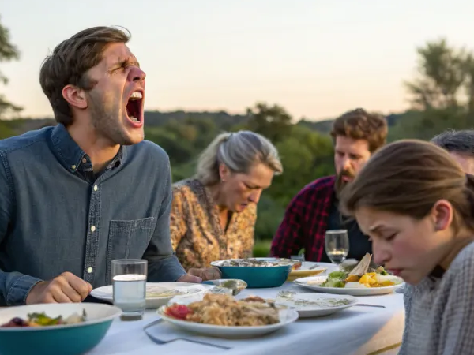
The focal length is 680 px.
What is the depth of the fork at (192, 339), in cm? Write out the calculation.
Opposite edges: (155, 320), (228, 349)
Physical span ≈ 18.4 cm
Span in the image = √((228 − 155)² + (349 − 320)²) = 79 px
Depth = focal length × physical span / span in the image = 680 × 18.4 / 79 = 158.4 cm
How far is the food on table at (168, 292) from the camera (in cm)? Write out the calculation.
Opposite edges: (145, 293), (186, 292)
Physical span ≈ 12.4 cm
Span in the image = √((186 − 145)² + (293 − 292)²) = 41 px
Depth = focal length × physical span / span in the image = 680 × 12.4 / 41 = 205.7 cm
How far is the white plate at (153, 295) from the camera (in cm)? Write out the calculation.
Opposite edges: (92, 290), (205, 290)
Physical span ≈ 34.7 cm
Span in the image = 205 − 92 = 113 px
Depth = focal length × physical span / span in the image = 680 × 34.7 / 113 = 208.8 cm
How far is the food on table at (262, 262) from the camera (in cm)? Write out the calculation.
Opposite edges: (213, 262), (300, 262)
Physical span ≈ 33.1 cm
Span in the image = 300 − 213 = 87 px
Depth = focal length × physical span / span in the image = 680 × 33.1 / 87 = 258.7 cm
